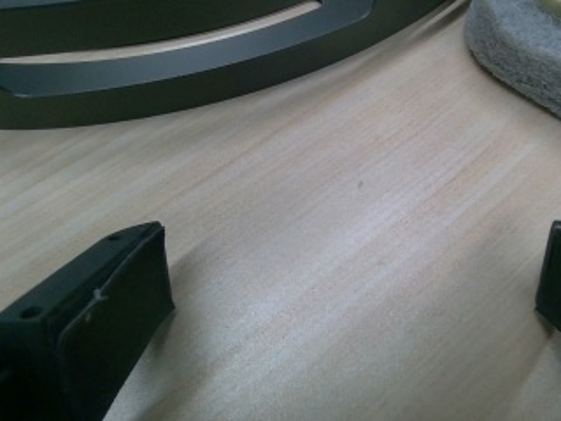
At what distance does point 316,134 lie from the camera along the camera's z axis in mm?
121

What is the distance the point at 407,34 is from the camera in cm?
13.8

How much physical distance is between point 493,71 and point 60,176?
0.143m

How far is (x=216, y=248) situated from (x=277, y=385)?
3.9 cm

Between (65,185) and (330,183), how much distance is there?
79mm

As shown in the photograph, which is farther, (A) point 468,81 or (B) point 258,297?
(A) point 468,81

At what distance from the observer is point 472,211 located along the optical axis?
0.105 m

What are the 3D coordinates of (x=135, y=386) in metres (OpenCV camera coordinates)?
(-0.034, 0.042, 0.093)

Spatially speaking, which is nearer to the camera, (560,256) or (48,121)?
(560,256)

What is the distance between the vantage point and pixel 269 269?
4.04 inches

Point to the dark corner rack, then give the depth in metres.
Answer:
[162, 60], 0.122 metres

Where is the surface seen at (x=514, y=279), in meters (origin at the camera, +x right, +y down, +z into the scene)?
(0.062, 0.018, 0.096)

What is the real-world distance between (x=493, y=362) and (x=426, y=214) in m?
0.041

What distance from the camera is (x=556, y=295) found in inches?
2.96

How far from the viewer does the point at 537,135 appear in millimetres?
114

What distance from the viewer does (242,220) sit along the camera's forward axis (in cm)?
11.0

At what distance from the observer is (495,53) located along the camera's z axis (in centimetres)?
11.7

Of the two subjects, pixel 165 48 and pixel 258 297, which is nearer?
pixel 258 297
